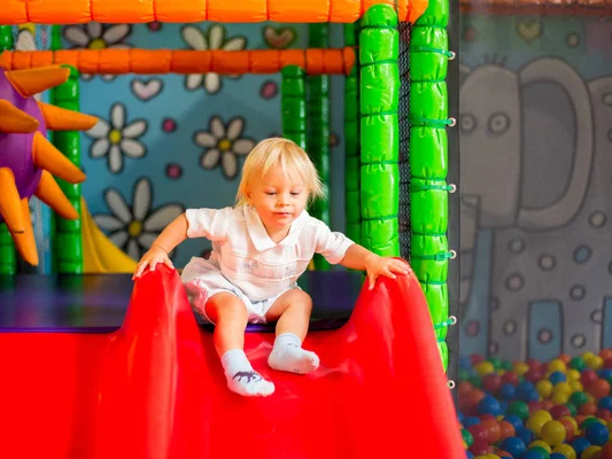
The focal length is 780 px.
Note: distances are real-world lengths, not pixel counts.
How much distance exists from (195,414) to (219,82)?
265 cm

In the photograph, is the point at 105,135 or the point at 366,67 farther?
the point at 105,135

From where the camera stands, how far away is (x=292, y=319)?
1.84 m

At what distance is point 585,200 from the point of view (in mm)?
1992

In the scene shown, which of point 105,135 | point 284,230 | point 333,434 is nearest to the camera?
point 333,434

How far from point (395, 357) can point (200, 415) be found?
428mm

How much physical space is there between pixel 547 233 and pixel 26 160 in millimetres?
1646

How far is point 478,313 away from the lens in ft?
6.62

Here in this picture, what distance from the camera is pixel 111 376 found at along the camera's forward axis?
1.64 meters

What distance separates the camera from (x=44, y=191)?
2782 millimetres

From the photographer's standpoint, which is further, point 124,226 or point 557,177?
point 124,226

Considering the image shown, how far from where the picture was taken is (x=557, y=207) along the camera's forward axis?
198cm

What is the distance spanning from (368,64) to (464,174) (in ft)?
1.23

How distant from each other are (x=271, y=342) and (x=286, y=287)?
18 centimetres

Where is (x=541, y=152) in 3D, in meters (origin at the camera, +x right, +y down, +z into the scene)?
(0.59, -0.19, 1.96)

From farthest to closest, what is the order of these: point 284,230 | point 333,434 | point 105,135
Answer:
point 105,135
point 284,230
point 333,434

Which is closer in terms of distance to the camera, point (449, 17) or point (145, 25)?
point (449, 17)

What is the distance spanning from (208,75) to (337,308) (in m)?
2.16

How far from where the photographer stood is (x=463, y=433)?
81.6 inches

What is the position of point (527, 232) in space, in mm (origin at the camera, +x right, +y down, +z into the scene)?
(564, 7, 1989)

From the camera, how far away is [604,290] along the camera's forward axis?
6.66ft

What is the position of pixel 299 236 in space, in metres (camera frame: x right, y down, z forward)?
(-0.02, 0.02, 1.94)

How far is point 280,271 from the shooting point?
1.93m
